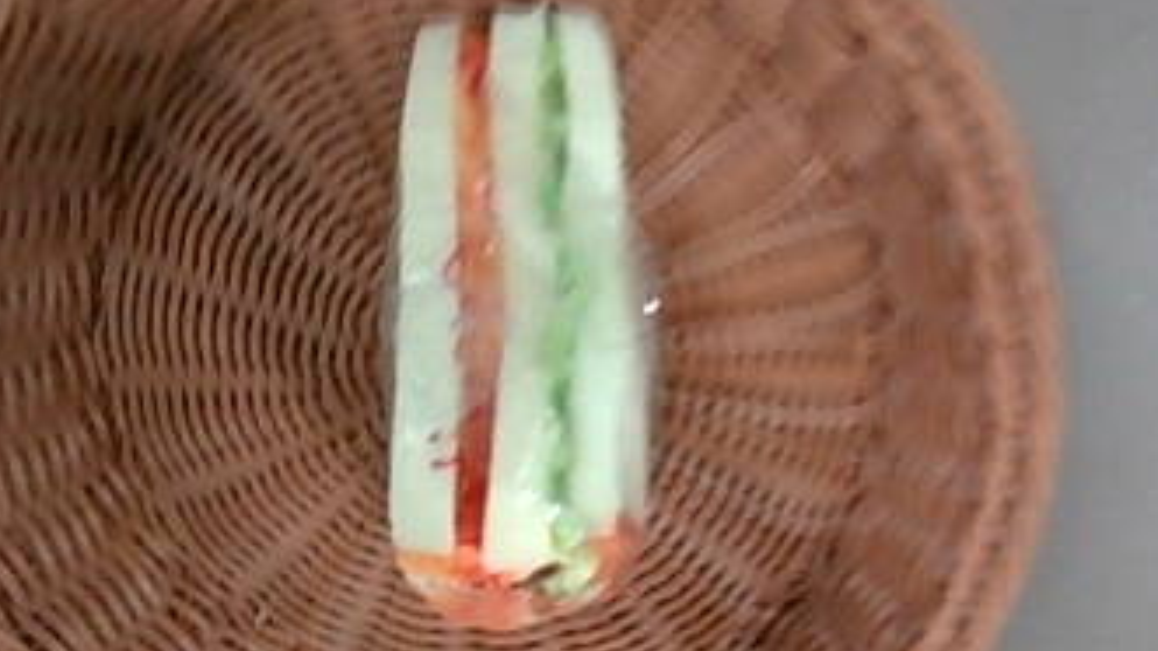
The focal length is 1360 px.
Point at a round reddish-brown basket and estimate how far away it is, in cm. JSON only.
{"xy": [110, 211], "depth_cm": 35.5}
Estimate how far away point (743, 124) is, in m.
0.351
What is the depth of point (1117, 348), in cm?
36.3
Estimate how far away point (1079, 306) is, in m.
0.360
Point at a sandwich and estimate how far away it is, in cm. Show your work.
Position in the image: (512, 313)
Edges: (392, 313), (651, 320)
Apparent span = sqrt((651 - 392)^2 + (320 - 313)^2) = 259 px
True span: about 5.6 cm
Depth = focal length * true span / apparent span = 1360 * 5.6 / 259 = 29.4 cm
